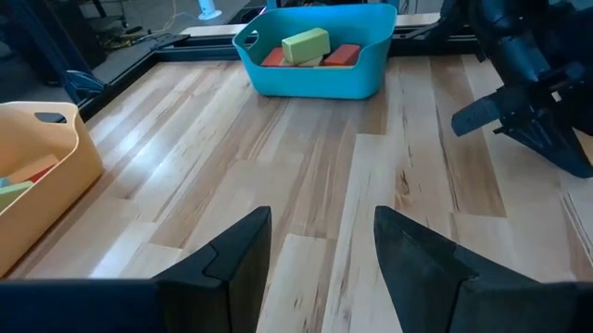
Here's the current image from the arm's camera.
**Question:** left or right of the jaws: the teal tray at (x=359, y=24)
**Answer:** right

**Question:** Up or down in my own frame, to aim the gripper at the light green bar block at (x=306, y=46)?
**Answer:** up

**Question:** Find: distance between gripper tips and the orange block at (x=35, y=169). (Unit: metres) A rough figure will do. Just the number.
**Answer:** 0.42

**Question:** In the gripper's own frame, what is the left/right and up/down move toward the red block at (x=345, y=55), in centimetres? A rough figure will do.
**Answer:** right by 5, up by 6

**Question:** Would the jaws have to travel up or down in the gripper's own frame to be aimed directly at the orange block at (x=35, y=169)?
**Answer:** down

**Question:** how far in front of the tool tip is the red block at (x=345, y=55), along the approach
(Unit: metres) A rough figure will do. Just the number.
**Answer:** 0.35

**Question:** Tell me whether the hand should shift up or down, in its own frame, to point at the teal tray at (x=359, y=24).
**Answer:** up

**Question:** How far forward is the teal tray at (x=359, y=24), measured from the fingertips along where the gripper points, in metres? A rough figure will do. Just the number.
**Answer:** 0.38

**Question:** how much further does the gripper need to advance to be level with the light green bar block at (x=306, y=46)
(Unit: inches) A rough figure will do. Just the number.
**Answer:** 14

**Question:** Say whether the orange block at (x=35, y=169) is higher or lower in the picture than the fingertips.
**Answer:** higher

